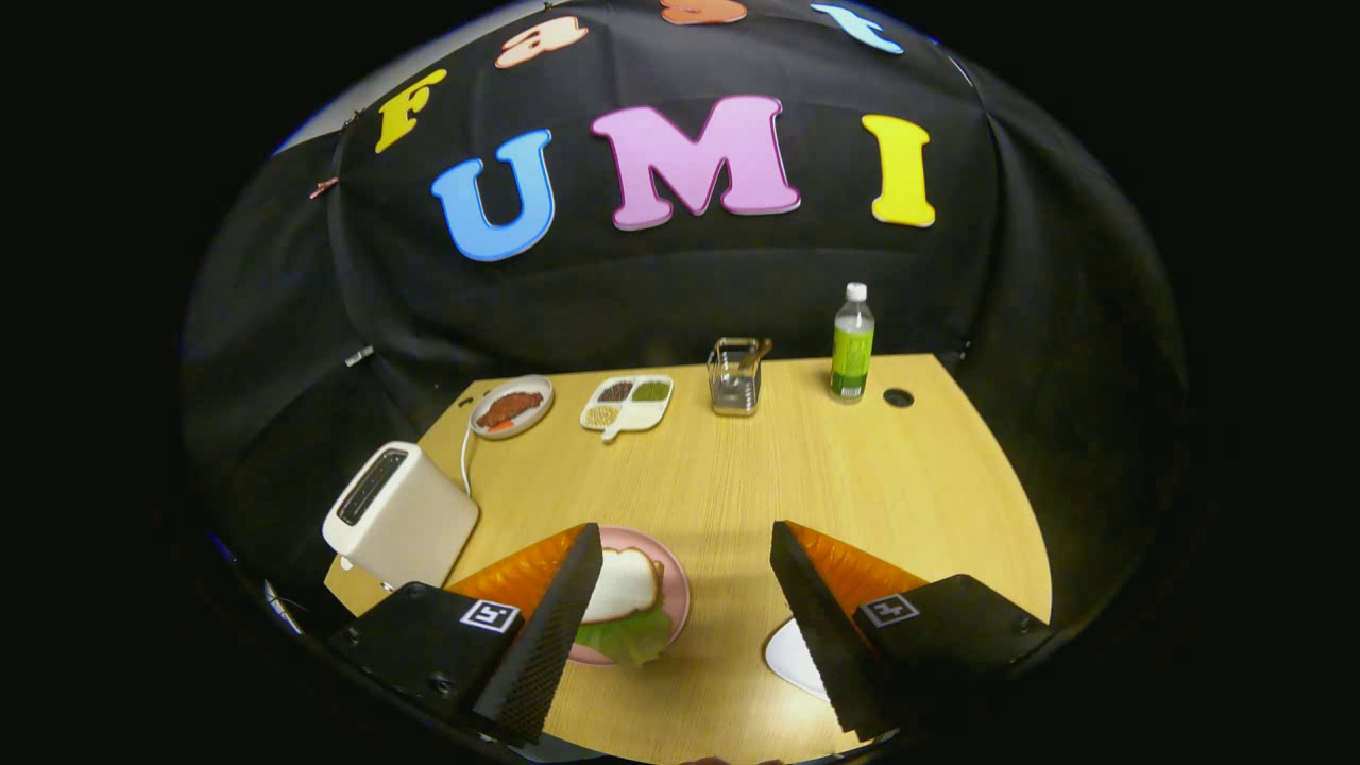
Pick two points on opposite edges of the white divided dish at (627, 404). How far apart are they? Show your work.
Actual size ~ 17.6 cm
Edge pixels: (580, 419), (672, 390)
Size in pixels = sqrt((672 - 580)**2 + (419 - 390)**2) = 96 px
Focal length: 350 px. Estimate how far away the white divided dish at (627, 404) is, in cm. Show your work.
Depth = focal length * actual size / size in pixels = 350 * 17.6 / 96 = 64.2 cm
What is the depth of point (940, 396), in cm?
50.1
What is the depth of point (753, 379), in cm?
52.6
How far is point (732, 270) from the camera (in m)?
0.630
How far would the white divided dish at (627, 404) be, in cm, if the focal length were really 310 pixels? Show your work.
Depth = focal length * actual size / size in pixels = 310 * 17.6 / 96 = 56.8 cm
